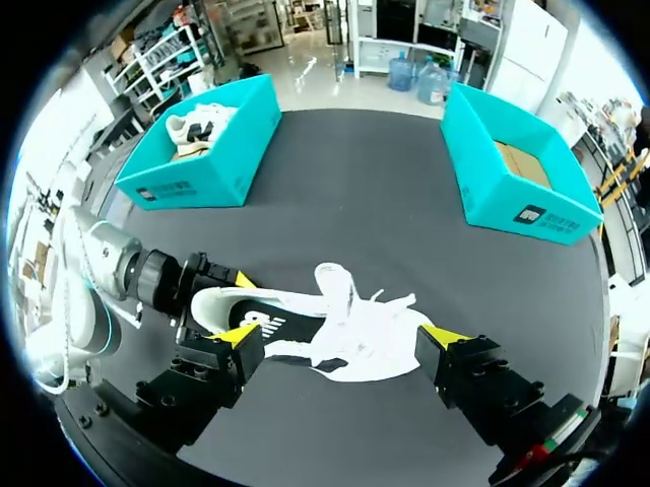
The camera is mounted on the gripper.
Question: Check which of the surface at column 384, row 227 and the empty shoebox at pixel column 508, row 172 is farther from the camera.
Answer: surface at column 384, row 227

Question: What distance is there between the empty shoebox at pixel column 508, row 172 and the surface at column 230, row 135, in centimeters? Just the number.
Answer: 42.0

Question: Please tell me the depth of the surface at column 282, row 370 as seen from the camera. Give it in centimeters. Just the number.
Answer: 26.3

